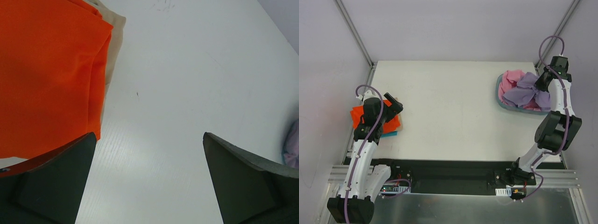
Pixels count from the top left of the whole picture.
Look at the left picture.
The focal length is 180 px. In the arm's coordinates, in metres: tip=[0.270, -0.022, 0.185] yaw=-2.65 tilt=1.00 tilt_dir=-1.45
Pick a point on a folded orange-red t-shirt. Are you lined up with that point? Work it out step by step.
Folded orange-red t-shirt: at (46, 70)
Spot straight below the gripper: (102, 129)
Offset right in the image ≈ -0.070 m
Offset up in the image ≈ 0.073 m
Image right, in the arm's axes = (cos(yaw), sin(yaw)) = (cos(-2.65), sin(-2.65)) = (-0.882, -0.472)
Image up, in the arm's axes = (-sin(yaw), cos(yaw)) = (0.472, -0.882)
Move = offset right × image right + offset up × image up = -0.070 × (-0.882, -0.472) + 0.073 × (0.472, -0.882) = (0.096, -0.031) m
Goal = tip + move = (0.270, -0.022) + (0.096, -0.031) = (0.366, -0.053) m
Distance to move = √(0.096² + (-0.031)²) = 0.101 m
Lined up (within 0.02 m)? 0.101 ≥ 0.02, so no
